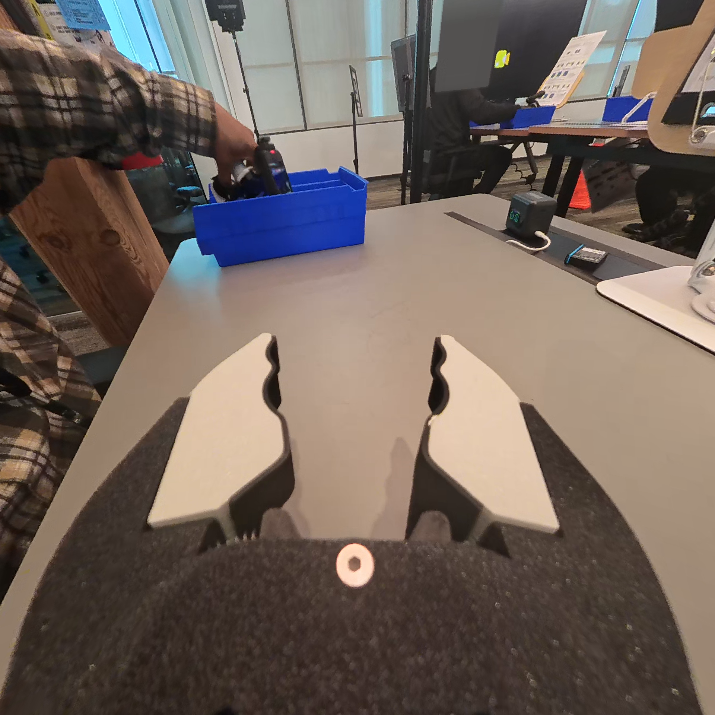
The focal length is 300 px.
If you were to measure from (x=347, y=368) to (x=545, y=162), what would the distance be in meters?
6.255

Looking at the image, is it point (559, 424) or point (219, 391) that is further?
point (559, 424)

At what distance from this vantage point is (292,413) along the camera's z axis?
0.260 m

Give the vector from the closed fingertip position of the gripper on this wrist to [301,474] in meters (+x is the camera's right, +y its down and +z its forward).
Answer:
(-0.040, 0.093, 0.071)

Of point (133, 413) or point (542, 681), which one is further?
point (133, 413)

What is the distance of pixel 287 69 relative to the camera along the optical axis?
12.830 feet

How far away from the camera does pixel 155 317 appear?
40.7 cm

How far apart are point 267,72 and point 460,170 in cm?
341.1

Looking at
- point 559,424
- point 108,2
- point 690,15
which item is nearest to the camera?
point 559,424

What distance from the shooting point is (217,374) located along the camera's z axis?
0.321 feet

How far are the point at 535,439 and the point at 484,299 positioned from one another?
1.116 ft

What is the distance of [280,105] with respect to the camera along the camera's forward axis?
408.8 cm

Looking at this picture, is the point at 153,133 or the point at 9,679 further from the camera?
the point at 153,133

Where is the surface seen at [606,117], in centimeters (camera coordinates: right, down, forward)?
(143.7, -138.5, 172.9)

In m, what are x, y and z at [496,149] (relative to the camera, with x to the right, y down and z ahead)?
(1.034, -1.543, 2.225)

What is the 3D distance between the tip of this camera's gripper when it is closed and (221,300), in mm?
355

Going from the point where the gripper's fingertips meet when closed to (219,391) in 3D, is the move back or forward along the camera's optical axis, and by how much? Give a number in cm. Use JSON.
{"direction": "back", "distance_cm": 5.3}

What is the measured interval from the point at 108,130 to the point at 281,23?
16.476 ft

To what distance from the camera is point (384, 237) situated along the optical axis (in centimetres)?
58.4

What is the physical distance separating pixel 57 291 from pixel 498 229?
10.407 feet

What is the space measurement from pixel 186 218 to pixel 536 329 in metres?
2.488

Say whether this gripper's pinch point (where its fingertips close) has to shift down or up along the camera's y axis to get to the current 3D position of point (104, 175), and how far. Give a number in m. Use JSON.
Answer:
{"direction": "up", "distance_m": 0.365}

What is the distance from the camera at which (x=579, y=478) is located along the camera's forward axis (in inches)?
2.69

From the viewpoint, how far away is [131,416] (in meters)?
0.270

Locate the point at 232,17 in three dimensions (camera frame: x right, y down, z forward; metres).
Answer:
(-1.012, -2.755, 2.430)

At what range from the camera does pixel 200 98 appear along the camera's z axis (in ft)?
1.434

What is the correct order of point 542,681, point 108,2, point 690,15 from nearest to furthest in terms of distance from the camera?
point 542,681, point 690,15, point 108,2
